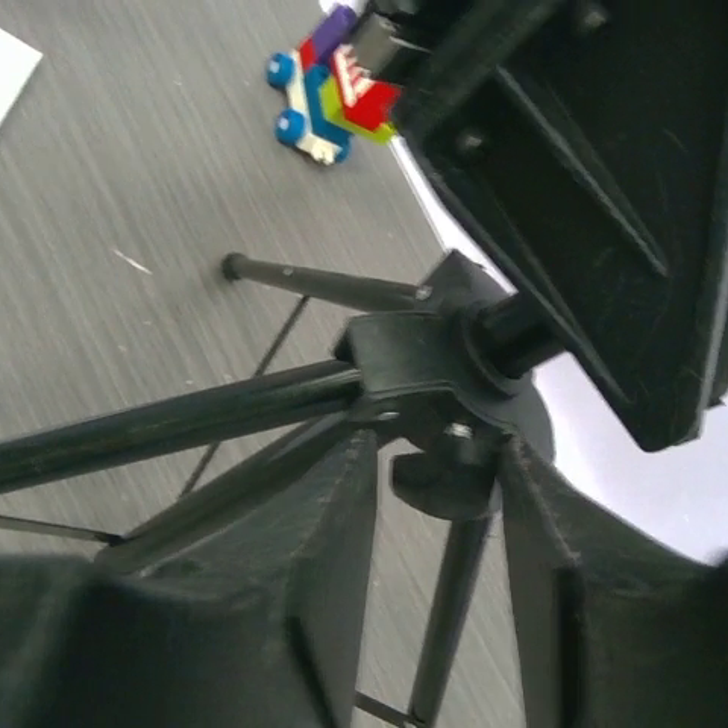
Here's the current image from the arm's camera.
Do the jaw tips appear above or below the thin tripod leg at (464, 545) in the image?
above

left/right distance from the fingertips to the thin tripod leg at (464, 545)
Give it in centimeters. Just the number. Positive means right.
0.7

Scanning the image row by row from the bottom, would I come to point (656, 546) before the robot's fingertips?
yes

